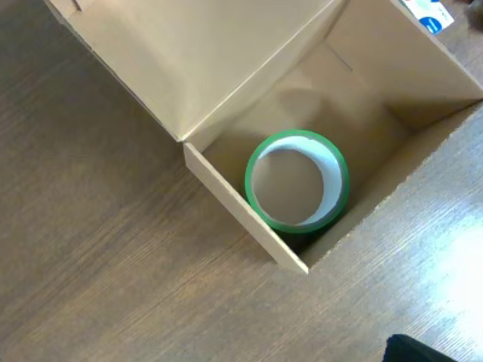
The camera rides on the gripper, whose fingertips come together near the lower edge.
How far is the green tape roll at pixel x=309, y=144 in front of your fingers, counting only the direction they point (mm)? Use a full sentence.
Counting only the direction the gripper points, the green tape roll at pixel x=309, y=144 is ahead of the jaw tips by 275 millimeters.
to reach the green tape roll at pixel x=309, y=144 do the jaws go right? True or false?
true
